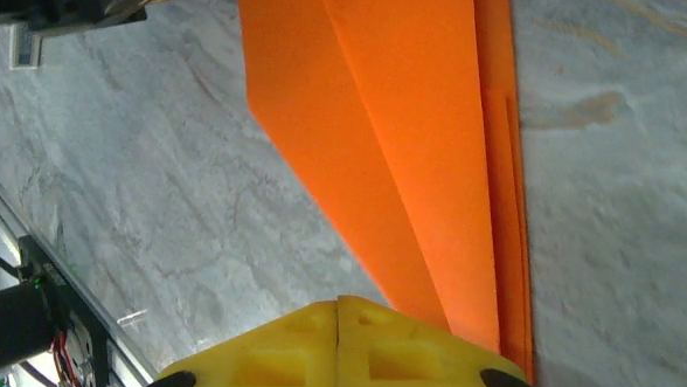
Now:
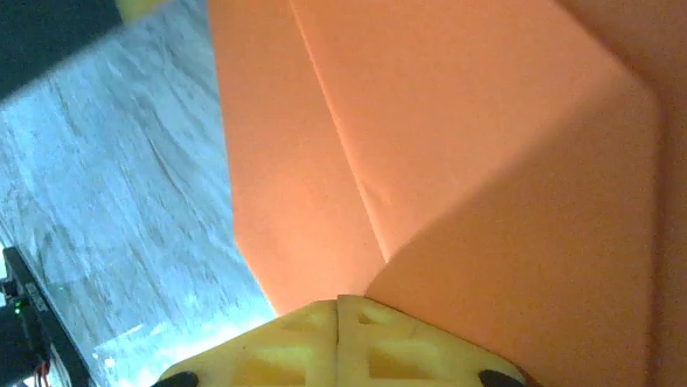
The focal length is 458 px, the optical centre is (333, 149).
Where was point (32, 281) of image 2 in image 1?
[49, 261]
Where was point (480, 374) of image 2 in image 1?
on the gripper
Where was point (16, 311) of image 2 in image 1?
[36, 286]
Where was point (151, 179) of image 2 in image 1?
[191, 101]
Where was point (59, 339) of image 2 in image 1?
[78, 306]
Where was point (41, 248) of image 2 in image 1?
[64, 220]
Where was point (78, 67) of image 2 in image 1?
[124, 27]
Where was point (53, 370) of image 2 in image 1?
[70, 337]
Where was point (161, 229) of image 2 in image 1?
[198, 143]
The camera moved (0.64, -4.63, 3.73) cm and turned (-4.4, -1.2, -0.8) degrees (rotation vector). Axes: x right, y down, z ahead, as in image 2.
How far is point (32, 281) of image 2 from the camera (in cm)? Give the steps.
Match in image 1: (49, 261)
Lens distortion: small
Without the rotation = (49, 261) rotated by (4.4, 1.2, 0.8) degrees = (65, 219)
Parallax in y = 219 − 281 = -62 px
Pixels from centre = 219 − 149 = 70 px
Depth = (focal length × move down − pixels from centre × move ahead) / parallax = (458 × (-4.63) − 70 × 3.73) / (-62) = (-2120.54 − 261.1) / (-62) = -2381.64 / (-62) = 38.4 cm
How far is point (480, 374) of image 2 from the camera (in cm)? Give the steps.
Match in image 1: it moves with the camera, so can't triangulate
Depth ≈ 6.3 cm
